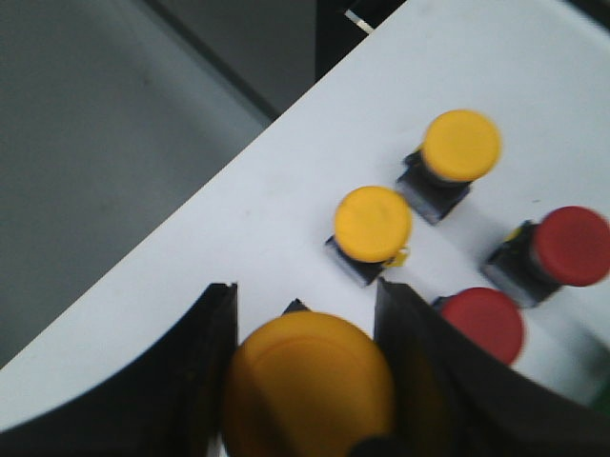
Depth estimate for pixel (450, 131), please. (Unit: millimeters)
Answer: Maybe 232 mm.
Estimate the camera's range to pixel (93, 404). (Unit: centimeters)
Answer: About 6.8 cm.
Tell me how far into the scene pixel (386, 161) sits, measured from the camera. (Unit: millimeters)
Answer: It's roughly 310 mm from the lens.
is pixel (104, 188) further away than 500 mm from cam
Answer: Yes
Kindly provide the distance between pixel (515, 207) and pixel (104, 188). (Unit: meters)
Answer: About 1.027 m.
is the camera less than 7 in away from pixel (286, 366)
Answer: Yes
